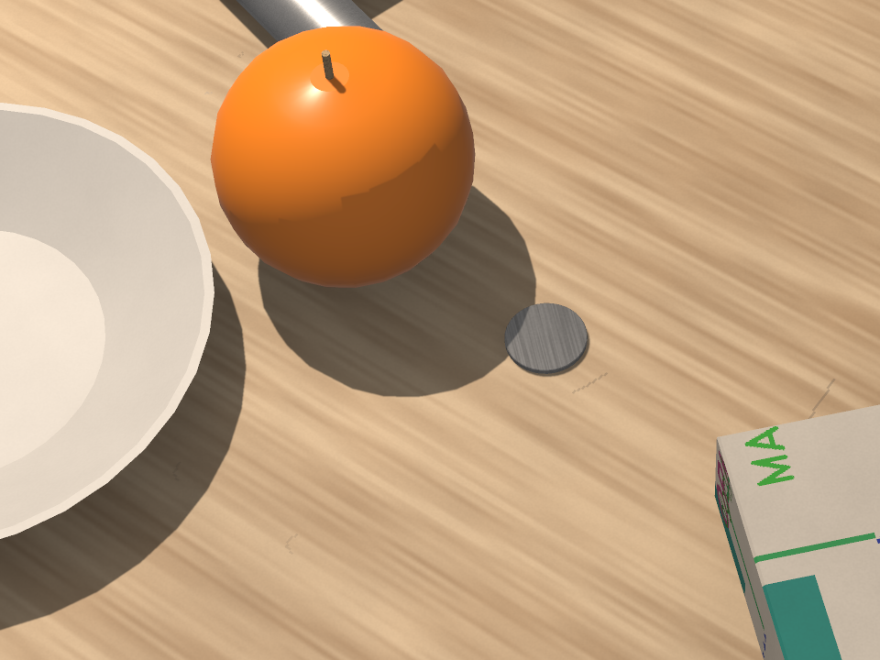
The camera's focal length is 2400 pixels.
the coin at (545, 338) depth from viewpoint: 29 in
point (72, 407) depth (from camera): 29 in
viewer distance to point (854, 454): 26 in
which nearer point (777, 13) vs point (822, 549): Point (822, 549)
camera-to-point (445, 53) distance: 32 in
point (816, 346) z distance from camera: 29 in
point (84, 225) range from camera: 30 in
